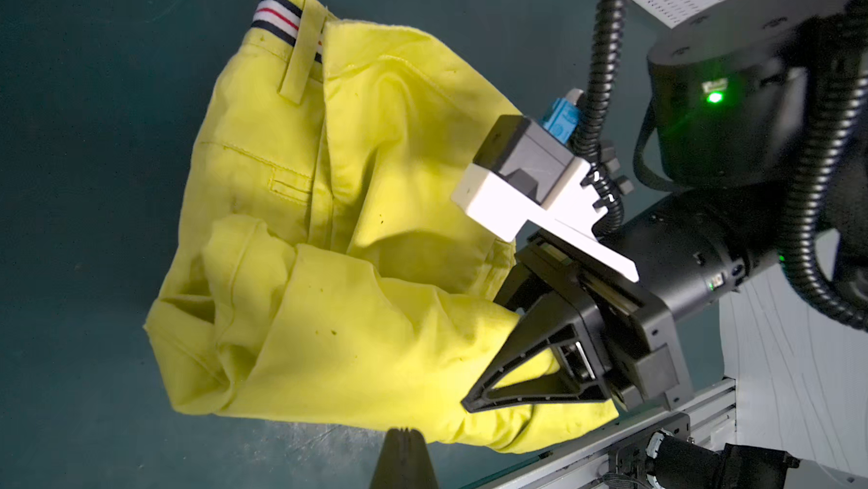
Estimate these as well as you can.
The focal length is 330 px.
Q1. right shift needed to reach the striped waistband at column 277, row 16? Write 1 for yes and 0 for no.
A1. 0

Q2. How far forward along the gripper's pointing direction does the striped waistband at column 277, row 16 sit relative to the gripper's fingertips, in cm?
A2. 13.2 centimetres.

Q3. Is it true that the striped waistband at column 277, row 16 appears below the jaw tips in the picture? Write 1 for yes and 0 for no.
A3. 0.

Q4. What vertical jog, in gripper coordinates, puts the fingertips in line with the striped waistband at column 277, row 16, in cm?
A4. Up 11.9 centimetres.

